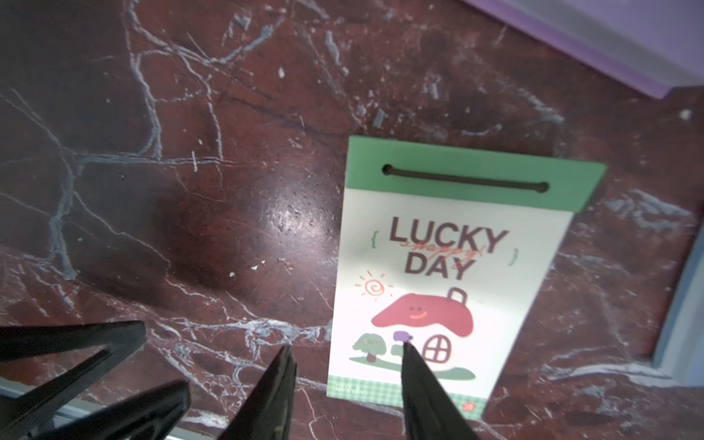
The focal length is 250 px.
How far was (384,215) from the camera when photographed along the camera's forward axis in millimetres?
113

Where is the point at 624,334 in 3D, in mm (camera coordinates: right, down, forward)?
(152, 60, 134)

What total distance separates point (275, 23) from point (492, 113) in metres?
0.093

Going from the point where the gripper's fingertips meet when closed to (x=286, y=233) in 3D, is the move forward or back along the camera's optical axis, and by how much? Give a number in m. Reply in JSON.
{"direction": "forward", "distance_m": 0.035}

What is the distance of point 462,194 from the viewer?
0.106 meters

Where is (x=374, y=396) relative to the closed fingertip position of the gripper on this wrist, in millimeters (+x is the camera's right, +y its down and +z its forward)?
(19, 62, 71)

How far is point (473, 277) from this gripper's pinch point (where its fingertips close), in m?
0.065

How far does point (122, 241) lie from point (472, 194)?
187 millimetres

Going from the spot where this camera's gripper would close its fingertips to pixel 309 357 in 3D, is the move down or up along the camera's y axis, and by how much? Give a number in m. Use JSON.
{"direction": "down", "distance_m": 0.035}

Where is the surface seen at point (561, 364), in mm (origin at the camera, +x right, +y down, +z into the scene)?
(127, 81, 145)

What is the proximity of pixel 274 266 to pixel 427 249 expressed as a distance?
8.2cm

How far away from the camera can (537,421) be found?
0.539 feet

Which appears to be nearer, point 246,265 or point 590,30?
point 590,30

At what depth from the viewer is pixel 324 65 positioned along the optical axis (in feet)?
0.330

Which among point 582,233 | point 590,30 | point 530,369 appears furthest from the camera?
point 530,369

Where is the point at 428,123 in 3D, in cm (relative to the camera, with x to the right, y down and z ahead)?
(3.5, -3.7, 10.5)

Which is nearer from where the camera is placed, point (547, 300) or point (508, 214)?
point (508, 214)

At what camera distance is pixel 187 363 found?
174mm

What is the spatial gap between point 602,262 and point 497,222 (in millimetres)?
61

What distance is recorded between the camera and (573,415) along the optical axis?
0.159 metres

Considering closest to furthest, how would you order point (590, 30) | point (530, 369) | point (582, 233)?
1. point (590, 30)
2. point (582, 233)
3. point (530, 369)

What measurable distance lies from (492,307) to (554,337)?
57 millimetres

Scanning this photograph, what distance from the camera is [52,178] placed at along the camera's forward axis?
0.131 metres

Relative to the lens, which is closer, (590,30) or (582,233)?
(590,30)

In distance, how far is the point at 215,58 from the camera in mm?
103

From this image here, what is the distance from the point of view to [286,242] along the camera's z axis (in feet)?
0.432
